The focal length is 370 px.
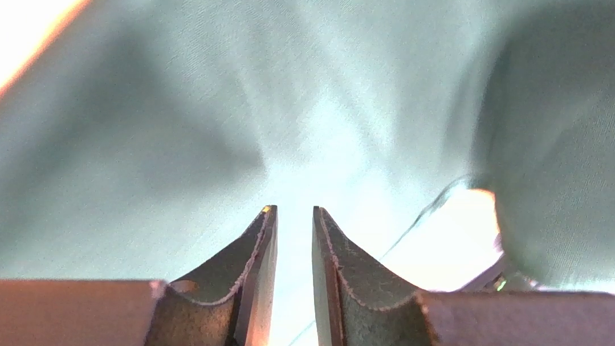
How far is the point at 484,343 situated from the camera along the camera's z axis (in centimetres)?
3.0

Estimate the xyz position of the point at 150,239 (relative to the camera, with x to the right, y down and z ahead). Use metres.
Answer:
(-0.070, 0.030, 0.163)

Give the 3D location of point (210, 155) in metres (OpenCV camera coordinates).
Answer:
(-0.042, -0.008, 0.158)

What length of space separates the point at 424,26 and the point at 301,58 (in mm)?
69

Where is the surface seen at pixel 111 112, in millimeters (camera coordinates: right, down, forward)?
(-69, -21, 128)

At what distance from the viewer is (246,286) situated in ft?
0.242

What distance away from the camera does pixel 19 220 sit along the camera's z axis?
130 millimetres

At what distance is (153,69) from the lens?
12.8 cm

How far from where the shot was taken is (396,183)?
23.7 cm

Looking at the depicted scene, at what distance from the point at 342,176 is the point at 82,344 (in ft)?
0.599

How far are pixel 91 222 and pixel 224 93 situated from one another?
2.91 inches

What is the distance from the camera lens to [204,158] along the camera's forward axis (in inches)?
6.18

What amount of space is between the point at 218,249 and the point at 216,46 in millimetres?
101

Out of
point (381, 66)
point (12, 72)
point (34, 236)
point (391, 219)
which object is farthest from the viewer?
point (391, 219)

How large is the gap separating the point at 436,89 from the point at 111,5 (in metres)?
0.165

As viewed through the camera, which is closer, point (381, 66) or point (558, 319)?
point (558, 319)

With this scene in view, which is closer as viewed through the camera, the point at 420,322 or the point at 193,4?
the point at 420,322

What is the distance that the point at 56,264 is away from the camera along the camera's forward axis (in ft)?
0.478

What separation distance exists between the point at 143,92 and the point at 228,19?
0.133 feet

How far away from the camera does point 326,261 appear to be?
0.092 m

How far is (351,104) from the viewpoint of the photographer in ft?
0.601

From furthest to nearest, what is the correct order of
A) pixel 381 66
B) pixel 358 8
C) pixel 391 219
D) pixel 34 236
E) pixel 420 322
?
pixel 391 219
pixel 381 66
pixel 358 8
pixel 34 236
pixel 420 322
